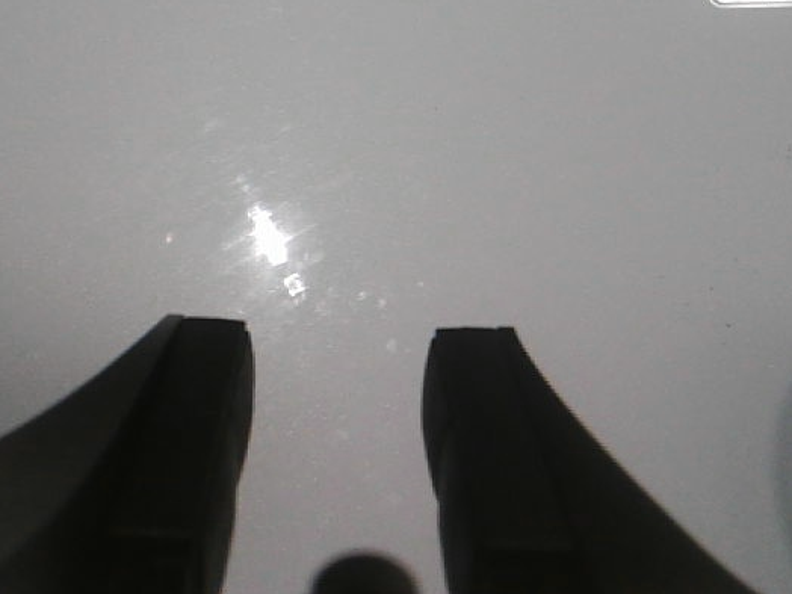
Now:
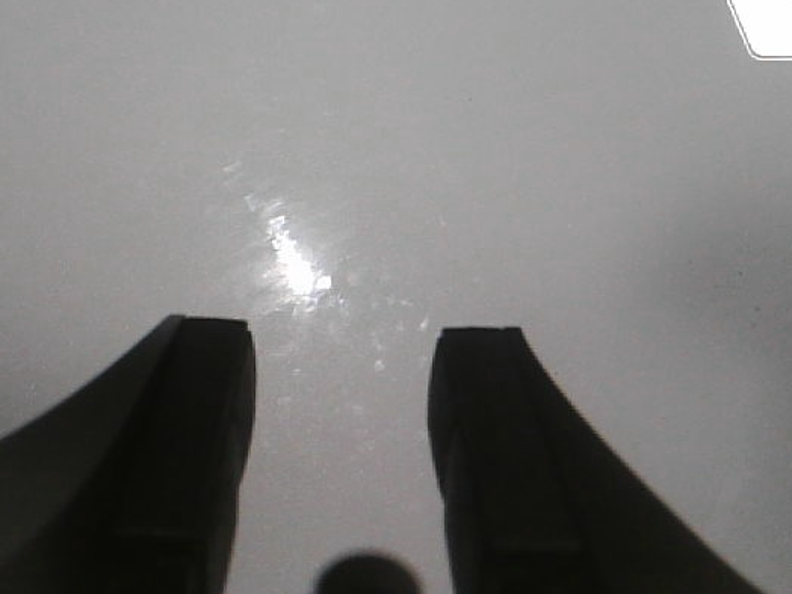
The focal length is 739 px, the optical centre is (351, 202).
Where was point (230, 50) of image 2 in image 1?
[183, 59]
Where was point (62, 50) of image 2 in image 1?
[2, 64]
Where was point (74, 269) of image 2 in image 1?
[25, 310]
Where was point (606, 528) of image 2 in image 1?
on the gripper
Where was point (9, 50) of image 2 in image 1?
out of view
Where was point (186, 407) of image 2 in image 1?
on the gripper
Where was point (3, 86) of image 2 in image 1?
out of view
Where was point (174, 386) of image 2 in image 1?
on the gripper
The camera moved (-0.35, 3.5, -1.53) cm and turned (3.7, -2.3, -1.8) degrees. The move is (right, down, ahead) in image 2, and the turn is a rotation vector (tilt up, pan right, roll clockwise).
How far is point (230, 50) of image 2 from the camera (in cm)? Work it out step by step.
Match in image 1: (183, 59)
Lens distortion: small
Corrected for the turn = (183, 59) rotated by (-3.7, 2.3, 1.8) degrees = (219, 104)
Disparity in y = 104 − 50 = 54 px
Pixels from centre = 104 − 202 = -98 px
Depth = (focal length × move down − pixels from centre × move ahead) / disparity = (739 × 3.5 − (-98) × (-1.53)) / 54 = (2586.5 − 149.94) / 54 = 2436.56 / 54 = 45.1 cm
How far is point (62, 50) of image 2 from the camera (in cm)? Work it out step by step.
Match in image 1: (2, 64)
Lens distortion: small
Corrected for the turn = (2, 64) rotated by (-3.7, 2.3, 1.8) degrees = (45, 105)
Disparity in y = 105 − 50 = 55 px
Pixels from centre = 105 − 202 = -97 px
Depth = (focal length × move down − pixels from centre × move ahead) / disparity = (739 × 3.5 − (-97) × (-1.53)) / 55 = (2586.5 − 148.41) / 55 = 2438.09 / 55 = 44.3 cm
